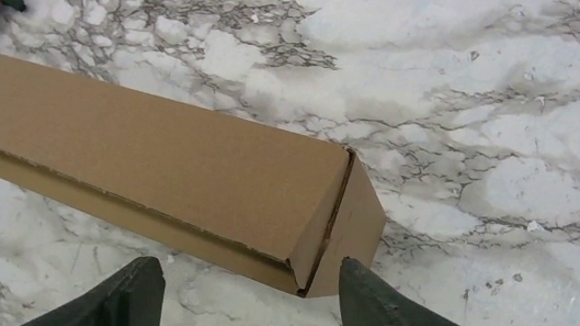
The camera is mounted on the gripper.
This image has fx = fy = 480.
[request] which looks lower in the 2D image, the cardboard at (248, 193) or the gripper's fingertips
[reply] the gripper's fingertips
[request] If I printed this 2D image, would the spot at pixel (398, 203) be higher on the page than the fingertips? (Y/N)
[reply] Y
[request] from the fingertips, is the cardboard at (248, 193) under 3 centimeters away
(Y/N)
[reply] N
